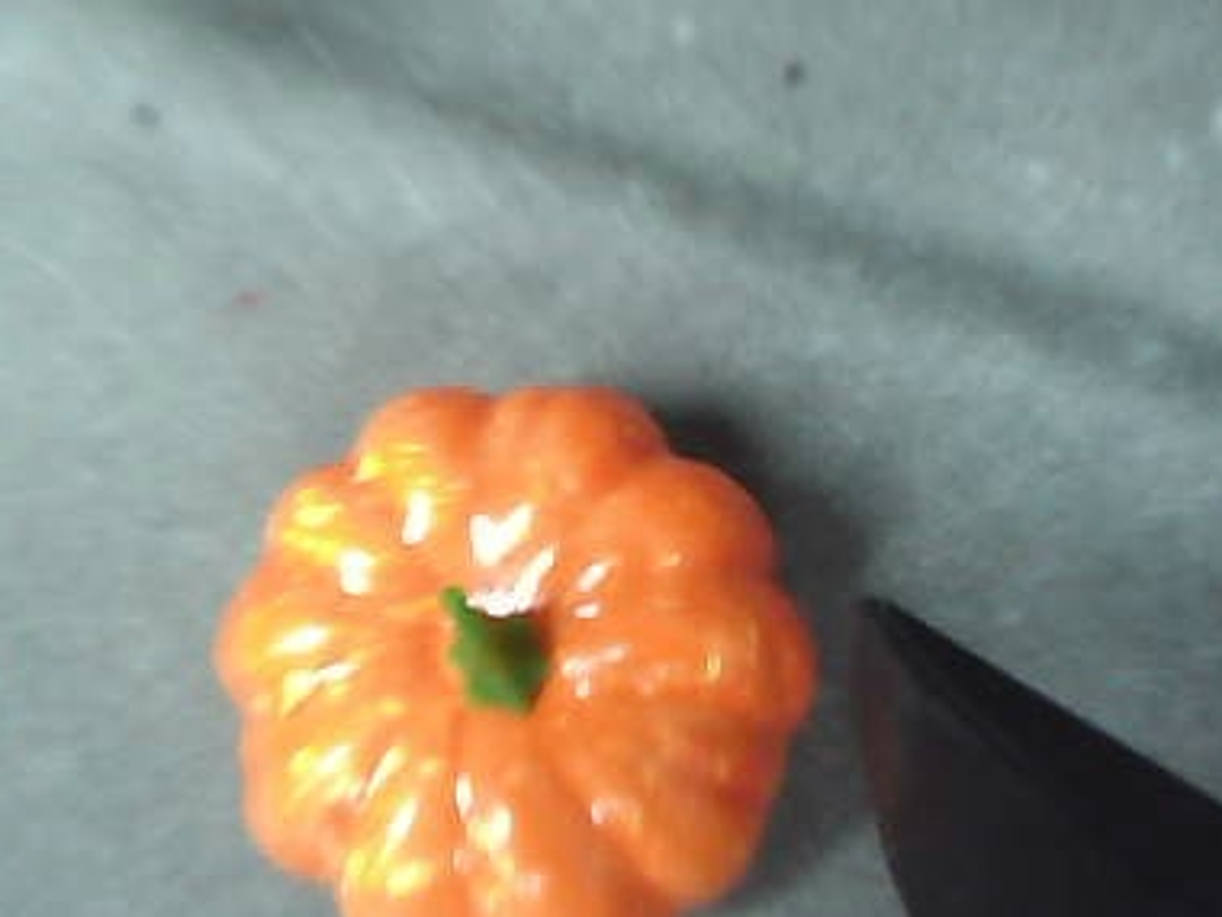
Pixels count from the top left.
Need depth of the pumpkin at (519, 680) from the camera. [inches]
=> 6.7 in
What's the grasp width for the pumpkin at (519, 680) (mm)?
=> 72 mm
